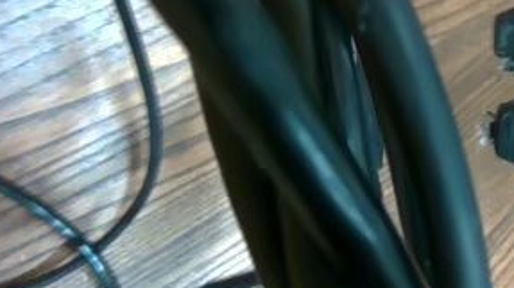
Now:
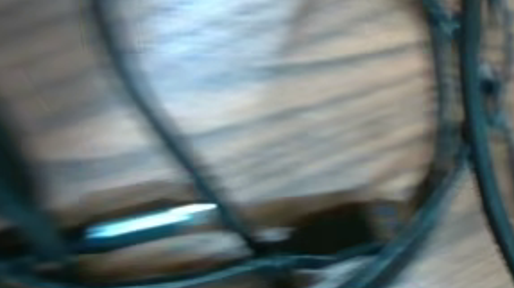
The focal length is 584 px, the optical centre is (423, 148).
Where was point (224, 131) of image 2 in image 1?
out of view
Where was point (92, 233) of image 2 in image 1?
out of view
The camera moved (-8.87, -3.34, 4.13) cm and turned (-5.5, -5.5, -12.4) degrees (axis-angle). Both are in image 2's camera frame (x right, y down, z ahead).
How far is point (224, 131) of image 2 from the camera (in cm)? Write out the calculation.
In image 1: out of view, so can't triangulate
Estimated depth ≈ 16.5 cm
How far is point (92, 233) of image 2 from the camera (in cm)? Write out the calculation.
In image 1: out of view, so can't triangulate
Estimated depth ≈ 15.4 cm
